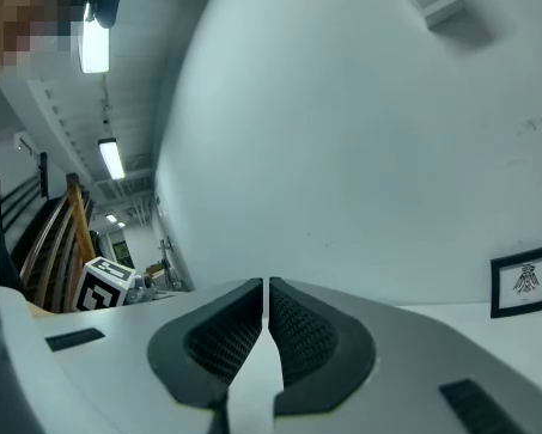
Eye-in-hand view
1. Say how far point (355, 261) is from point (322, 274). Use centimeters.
About 13.8 centimeters, straight-line.
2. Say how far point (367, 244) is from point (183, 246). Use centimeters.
About 230.9 centimeters, straight-line.
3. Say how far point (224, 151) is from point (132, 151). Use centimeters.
About 252.7 centimeters, straight-line.
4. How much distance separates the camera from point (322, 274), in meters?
About 0.565 meters from the camera.
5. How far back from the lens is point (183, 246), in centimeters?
The camera is 224.3 centimeters from point (183, 246).
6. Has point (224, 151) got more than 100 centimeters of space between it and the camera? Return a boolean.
false
